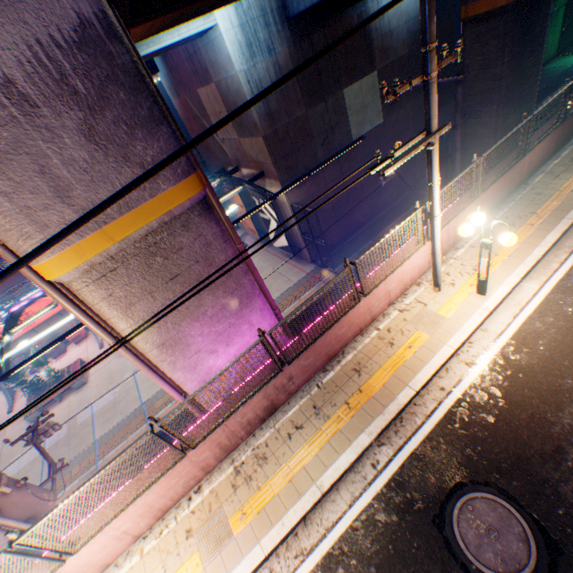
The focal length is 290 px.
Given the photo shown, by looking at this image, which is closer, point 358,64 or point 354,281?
point 354,281

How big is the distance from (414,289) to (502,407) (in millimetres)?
3474

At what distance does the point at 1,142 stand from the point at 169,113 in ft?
8.87

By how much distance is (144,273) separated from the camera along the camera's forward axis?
561 cm

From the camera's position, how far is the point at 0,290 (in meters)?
21.1

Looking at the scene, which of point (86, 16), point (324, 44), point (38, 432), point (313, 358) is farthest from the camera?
point (324, 44)

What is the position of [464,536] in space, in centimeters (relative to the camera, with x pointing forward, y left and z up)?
(450, -279, -393)

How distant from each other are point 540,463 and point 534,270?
4.82 meters

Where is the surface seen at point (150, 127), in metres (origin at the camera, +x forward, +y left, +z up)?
(4.75, 2.25, 2.64)

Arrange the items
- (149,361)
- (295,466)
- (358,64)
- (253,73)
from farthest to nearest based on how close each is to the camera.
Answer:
(358,64)
(253,73)
(149,361)
(295,466)

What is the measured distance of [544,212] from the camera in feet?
28.0

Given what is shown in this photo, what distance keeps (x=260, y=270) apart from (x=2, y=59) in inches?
760

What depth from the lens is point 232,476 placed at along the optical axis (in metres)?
6.18

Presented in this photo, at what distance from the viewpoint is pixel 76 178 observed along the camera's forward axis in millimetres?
4461

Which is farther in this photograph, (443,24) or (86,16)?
(443,24)

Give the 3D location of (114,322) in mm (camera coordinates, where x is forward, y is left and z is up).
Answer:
(5715, 3438, -723)

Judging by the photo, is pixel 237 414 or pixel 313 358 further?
pixel 313 358

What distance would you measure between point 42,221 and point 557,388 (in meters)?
9.47

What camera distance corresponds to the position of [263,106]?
1500 cm

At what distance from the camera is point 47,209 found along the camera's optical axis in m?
4.41

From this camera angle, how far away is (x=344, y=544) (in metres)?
4.92

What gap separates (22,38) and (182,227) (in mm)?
3134

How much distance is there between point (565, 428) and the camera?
197 inches
